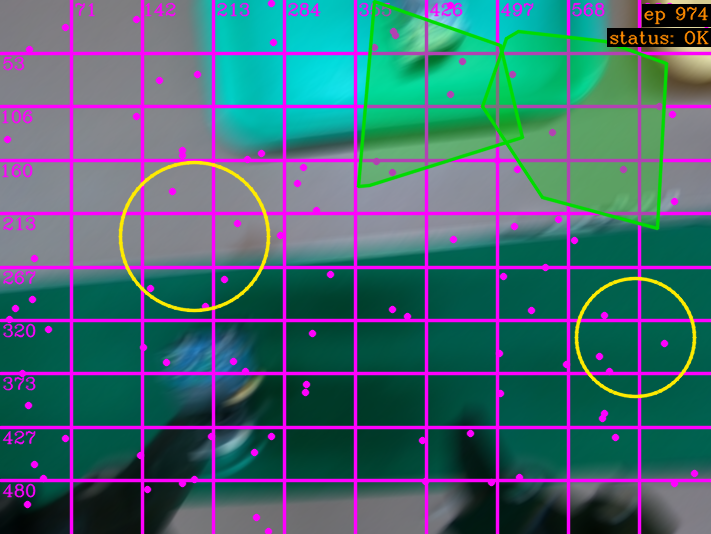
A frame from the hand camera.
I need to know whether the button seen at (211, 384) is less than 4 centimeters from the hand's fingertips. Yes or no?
No
